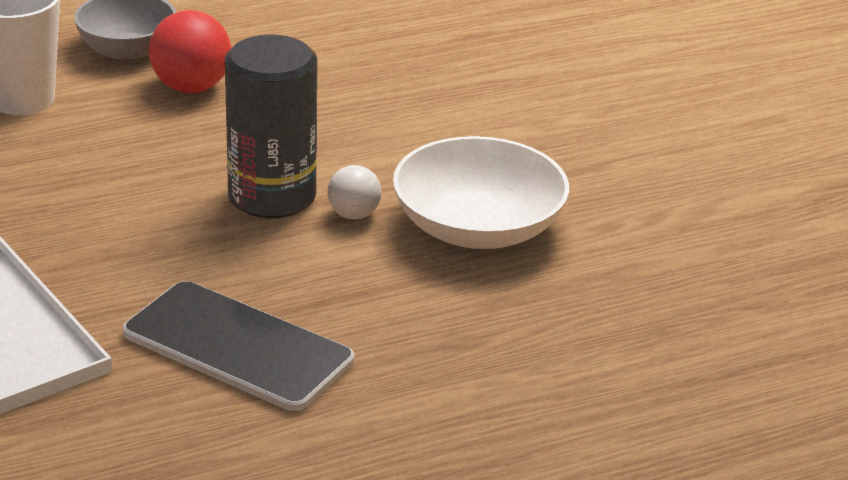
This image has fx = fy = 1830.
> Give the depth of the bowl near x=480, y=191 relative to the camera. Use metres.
1.38 metres
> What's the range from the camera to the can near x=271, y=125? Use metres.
1.30 metres
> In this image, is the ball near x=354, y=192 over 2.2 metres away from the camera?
no
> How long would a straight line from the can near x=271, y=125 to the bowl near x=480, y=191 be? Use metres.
0.18 metres
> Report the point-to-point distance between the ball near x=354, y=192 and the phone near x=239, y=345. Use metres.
0.17 metres
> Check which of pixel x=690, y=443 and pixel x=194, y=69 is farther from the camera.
pixel x=194, y=69
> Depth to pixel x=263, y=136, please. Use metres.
1.31 metres
